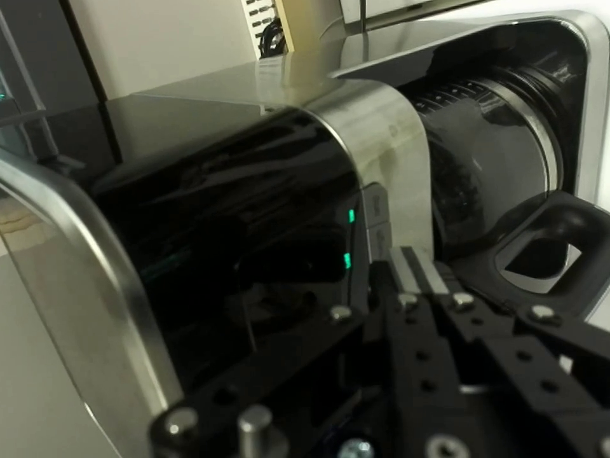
Query: what is distance of point <579, 36> to the camera
Give it in centimetres. Reply in plain English.
Result: It's about 29.3 cm away.
Query: Give the depth of the carafe handle near <604, 248> relative to the camera. Give it in centimetres. Reply in plain English.
Result: Looks like 27.6 cm.
Query: How far back from the lens is point <607, 432>, in centimetres? Reply in plain English.
Result: Looks like 7.3 cm.
Query: How far off is the carafe handle near <604, 248> from point <573, 192>, in centimetres? Reply in plain English.
Result: Looks like 6.7 cm.
